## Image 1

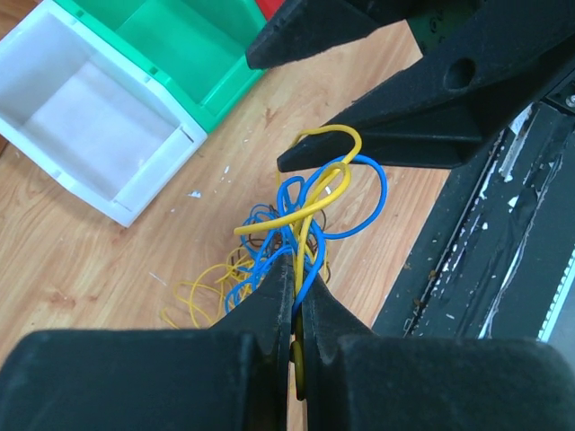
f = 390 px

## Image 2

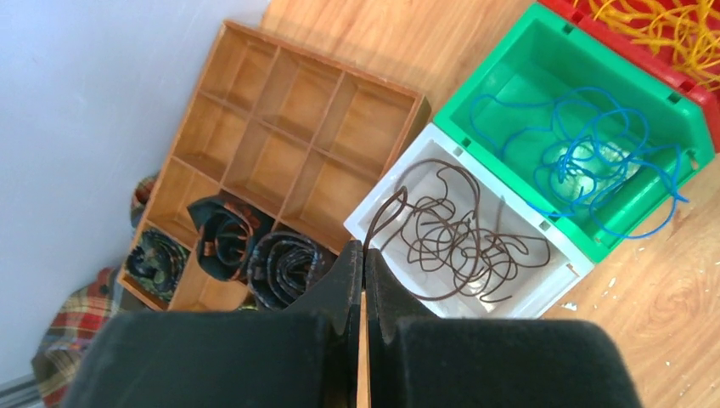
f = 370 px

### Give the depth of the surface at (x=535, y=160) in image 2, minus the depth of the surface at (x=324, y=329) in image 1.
27.1 cm

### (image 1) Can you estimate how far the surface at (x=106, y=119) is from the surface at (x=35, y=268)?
16.9 cm

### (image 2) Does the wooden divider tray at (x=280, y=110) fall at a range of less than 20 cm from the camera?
no

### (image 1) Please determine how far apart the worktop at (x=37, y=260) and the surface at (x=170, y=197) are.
14.5 cm

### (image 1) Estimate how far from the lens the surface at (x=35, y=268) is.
39.2 cm

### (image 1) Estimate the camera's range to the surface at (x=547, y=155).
42.6 cm

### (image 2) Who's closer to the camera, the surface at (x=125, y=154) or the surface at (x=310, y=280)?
the surface at (x=310, y=280)

